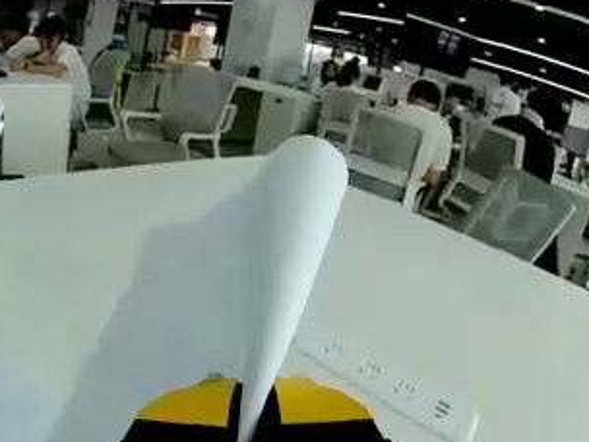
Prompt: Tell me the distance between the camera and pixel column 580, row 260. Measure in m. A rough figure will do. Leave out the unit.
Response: 3.2

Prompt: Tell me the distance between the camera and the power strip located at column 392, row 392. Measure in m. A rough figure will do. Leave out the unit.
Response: 0.4

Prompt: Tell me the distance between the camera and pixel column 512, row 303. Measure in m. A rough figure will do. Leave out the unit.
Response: 0.6

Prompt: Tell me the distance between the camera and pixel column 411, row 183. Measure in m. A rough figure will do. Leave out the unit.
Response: 2.1

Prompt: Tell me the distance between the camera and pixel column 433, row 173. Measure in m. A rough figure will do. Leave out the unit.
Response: 2.3

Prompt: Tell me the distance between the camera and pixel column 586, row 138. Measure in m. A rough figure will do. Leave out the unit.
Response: 4.3

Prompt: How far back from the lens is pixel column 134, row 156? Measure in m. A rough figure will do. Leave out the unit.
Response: 2.1

